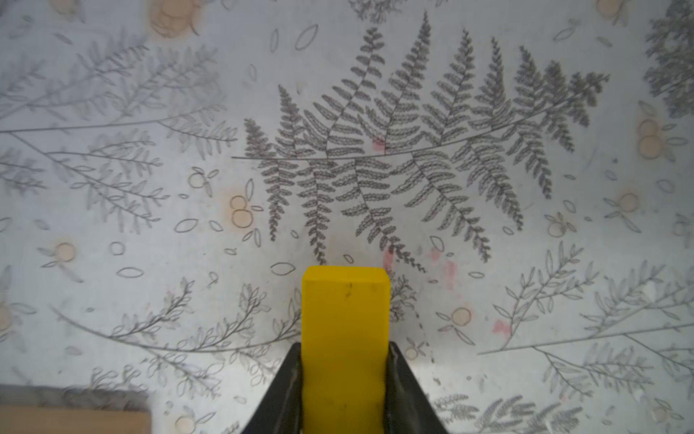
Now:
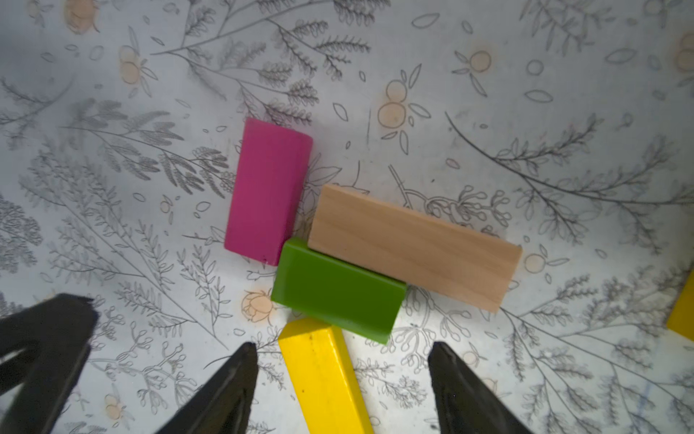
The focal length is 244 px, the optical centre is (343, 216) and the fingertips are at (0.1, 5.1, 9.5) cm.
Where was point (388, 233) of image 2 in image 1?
out of view
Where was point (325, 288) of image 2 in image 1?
out of view
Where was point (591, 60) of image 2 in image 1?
[163, 233]
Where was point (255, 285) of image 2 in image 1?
out of view
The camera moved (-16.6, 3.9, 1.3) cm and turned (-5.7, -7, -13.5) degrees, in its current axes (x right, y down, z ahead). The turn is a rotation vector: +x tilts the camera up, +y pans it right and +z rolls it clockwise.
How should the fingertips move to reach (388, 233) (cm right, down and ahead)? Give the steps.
In image 1: out of view, so can't triangulate
Depth ≈ 10.9 cm
Right of the camera = (x − centre x) × depth / focal length = (388 − 343) × 10.9 / 244 = 2.0 cm
Down from the camera = (y − centre y) × depth / focal length = (233 − 216) × 10.9 / 244 = 0.8 cm
Offset = (right, down, depth) − fingertips = (2.0, 0.8, 10.9) − (0.1, 5.1, 9.5) = (1.9, -4.3, 1.4) cm
Between the fingers? no
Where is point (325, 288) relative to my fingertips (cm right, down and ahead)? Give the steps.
In image 1: out of view, so can't triangulate
Depth ≈ 11.7 cm
Right of the camera ≈ -0.9 cm
Down from the camera ≈ 3.2 cm
Offset = (right, down, depth) − fingertips = (-0.9, 3.2, 11.7) − (0.1, 5.1, 9.5) = (-1.0, -1.9, 2.2) cm
Between the fingers? no
